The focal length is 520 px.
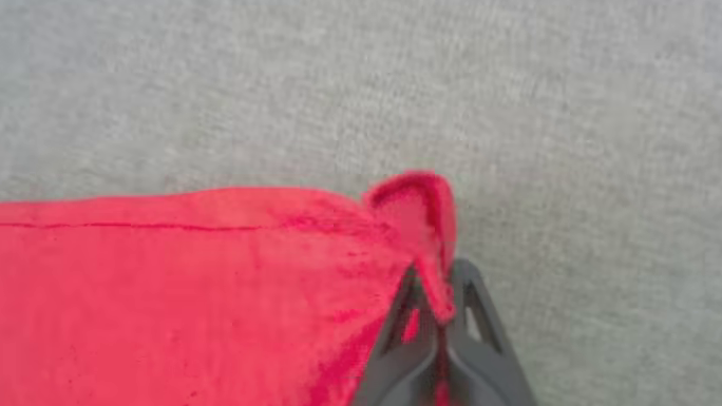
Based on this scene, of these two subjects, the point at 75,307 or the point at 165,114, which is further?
the point at 165,114

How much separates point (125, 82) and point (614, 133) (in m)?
0.163

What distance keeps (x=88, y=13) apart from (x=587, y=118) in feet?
0.581

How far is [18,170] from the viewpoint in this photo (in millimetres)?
187

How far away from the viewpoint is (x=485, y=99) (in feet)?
0.546

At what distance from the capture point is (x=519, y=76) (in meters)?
0.167

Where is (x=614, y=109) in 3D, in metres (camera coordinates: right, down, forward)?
(0.081, -0.031, 0.159)

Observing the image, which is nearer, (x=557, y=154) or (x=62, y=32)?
(x=557, y=154)

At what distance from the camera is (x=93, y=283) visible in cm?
16.5

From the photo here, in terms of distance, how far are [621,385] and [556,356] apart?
2.0 cm

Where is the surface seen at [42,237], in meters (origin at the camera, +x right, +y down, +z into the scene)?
(-0.100, 0.011, 0.176)

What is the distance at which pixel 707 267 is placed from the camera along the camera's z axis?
14.1 cm

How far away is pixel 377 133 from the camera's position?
169 mm

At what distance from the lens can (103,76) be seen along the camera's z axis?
19.1 centimetres

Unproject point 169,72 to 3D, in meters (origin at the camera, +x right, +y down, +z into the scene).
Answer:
(-0.064, -0.044, 0.188)

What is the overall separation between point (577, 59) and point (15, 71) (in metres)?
0.193

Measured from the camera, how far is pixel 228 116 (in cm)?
17.9

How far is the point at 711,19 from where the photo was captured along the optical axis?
0.164 metres

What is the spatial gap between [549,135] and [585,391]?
7.9cm

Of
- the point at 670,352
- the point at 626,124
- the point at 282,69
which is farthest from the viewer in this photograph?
the point at 282,69

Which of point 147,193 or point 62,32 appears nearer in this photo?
point 147,193

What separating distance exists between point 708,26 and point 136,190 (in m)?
0.196

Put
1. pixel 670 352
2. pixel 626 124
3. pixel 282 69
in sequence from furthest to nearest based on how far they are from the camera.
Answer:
pixel 282 69, pixel 626 124, pixel 670 352
